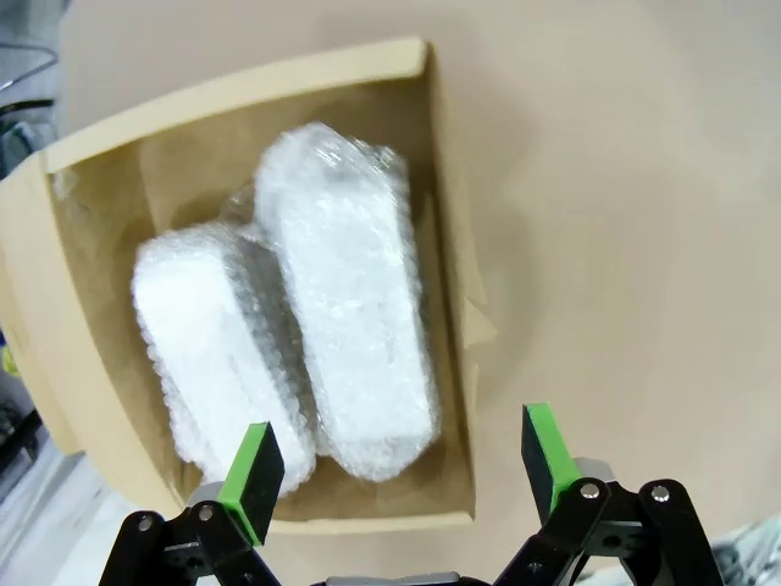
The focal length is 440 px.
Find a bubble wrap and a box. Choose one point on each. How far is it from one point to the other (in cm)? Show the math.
Bubble wrap: pixel (332, 194), depth ≈ 17.3 cm
Box: pixel (155, 167), depth ≈ 23.9 cm
Difference across the image ≈ 12.9 cm
Depth difference = 23.9 − 17.3 = 6.6 cm
Distance = √(difference across the image² + depth difference²) = √(12.9² + 6.6²) = 14.5 cm
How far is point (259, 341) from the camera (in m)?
0.206
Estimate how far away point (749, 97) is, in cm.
19.8
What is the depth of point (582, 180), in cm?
23.2
